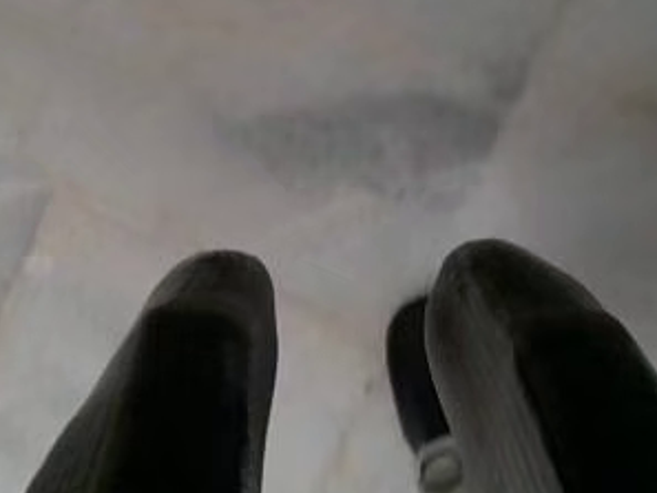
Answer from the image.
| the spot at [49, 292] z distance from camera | 683mm |
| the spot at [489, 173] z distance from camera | 656mm |
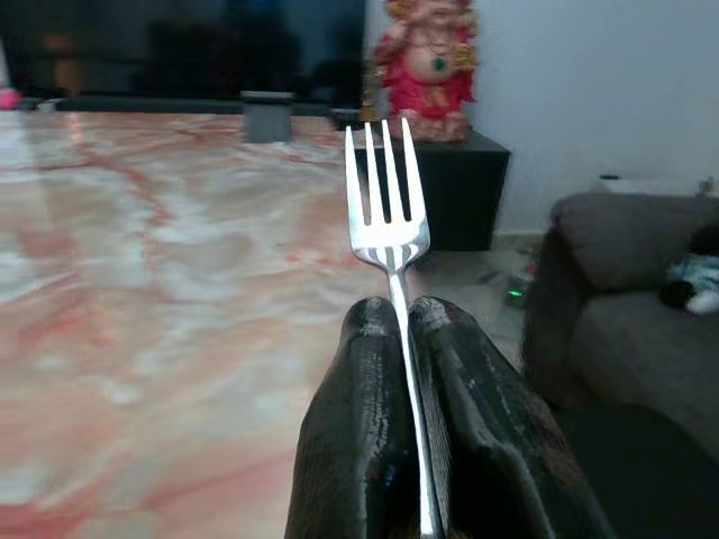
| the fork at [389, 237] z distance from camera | 128mm |
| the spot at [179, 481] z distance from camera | 176mm |
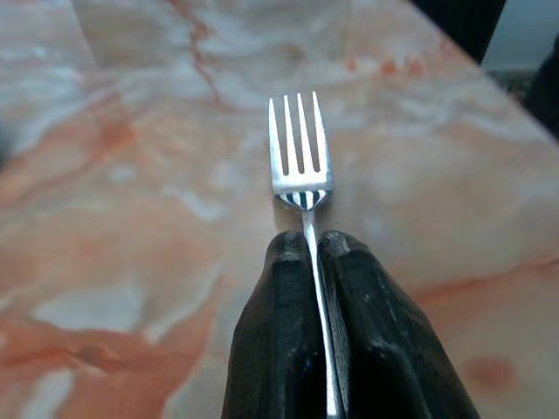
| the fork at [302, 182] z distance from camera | 143mm |
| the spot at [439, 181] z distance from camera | 149mm |
